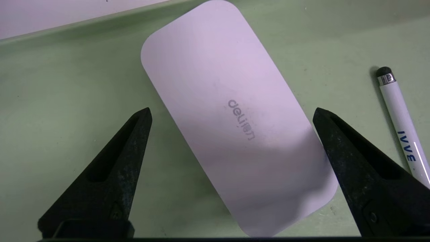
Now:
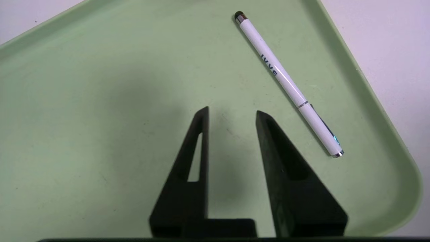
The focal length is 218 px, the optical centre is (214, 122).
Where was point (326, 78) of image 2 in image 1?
out of view
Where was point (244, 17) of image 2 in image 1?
[393, 78]
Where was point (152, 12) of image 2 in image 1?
[271, 35]
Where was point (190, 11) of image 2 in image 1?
[320, 48]
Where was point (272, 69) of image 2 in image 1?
[409, 152]
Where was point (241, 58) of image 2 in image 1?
[370, 125]
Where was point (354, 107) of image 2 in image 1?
out of view
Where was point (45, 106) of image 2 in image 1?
[102, 120]
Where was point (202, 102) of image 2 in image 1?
hidden
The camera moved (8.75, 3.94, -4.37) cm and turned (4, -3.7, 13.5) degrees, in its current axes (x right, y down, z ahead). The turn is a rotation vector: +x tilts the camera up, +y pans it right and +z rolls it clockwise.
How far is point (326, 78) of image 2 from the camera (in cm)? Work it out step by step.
Match in image 1: out of view, so can't triangulate
Depth by eye: about 17.1 cm
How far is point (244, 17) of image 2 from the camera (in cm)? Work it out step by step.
Match in image 1: (393, 78)
Lens distortion: small
Corrected for the turn = (393, 78) rotated by (-4, 3.7, -13.5) degrees = (400, 48)
Disparity in x = 400 - 244 = 156 px
Pixels from centre = 400 - 214 = 186 px
Depth = (focal length * move right - pixels from centre * move ahead) / disparity = (218 * 8.75 - 186 * (-4.37)) / 156 = (1907.5 - (-812.82)) / 156 = 2720.32 / 156 = 17.4 cm
